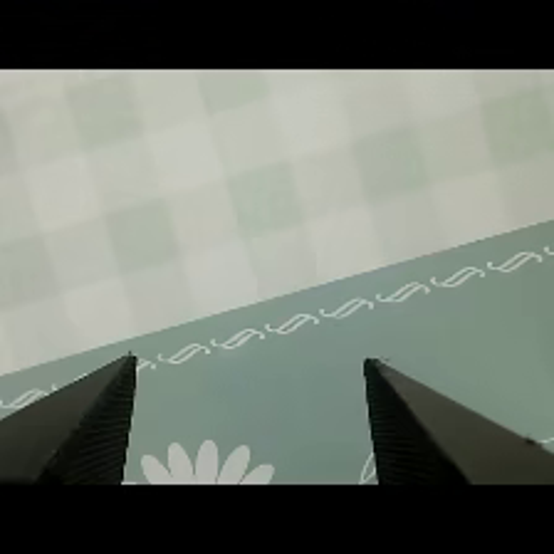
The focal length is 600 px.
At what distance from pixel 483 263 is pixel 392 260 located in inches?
2.15

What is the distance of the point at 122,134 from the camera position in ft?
1.15

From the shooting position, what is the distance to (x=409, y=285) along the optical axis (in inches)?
14.03

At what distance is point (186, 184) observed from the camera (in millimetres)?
352

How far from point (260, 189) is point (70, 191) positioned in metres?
0.11

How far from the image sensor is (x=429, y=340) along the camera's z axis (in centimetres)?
35.9

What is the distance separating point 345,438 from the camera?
365 millimetres

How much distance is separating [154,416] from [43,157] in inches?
6.69

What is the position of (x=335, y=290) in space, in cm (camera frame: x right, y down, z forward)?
(4.6, 0.2, 35.7)

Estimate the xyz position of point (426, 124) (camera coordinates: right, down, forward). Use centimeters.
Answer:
(9.8, -9.5, 34.7)

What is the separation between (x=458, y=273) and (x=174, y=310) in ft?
0.56

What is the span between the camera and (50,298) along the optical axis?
360 millimetres

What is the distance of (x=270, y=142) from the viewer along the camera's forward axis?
349 mm

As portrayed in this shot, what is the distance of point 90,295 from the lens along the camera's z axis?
35.9 cm

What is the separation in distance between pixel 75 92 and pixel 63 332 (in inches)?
5.63

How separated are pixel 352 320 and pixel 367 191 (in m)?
0.08

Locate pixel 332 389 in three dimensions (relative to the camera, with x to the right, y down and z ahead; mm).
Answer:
(45, 63, 363)

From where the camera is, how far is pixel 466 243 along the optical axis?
1.160 feet
